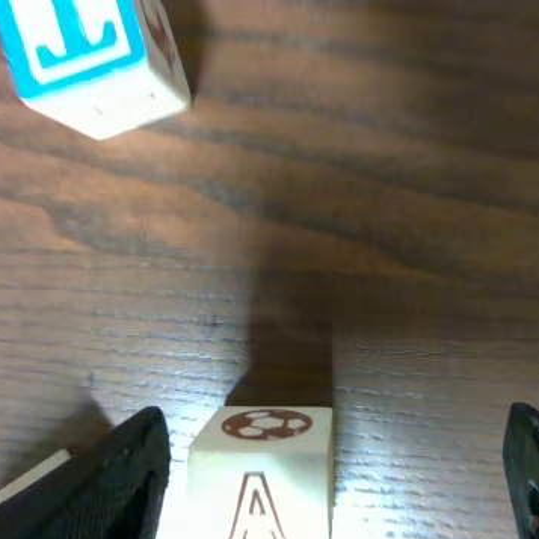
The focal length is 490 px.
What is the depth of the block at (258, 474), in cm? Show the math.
Actual size ≈ 3.1 cm
Edge pixels: (187, 474), (331, 474)
Size in pixels = 331 - 187 = 144 px
Distance = focal length · actual size / size in pixels = 490 · 3.1 / 144 = 10.5 cm
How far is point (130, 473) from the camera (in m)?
0.084
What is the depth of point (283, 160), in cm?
13.2
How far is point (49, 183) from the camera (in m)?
0.135
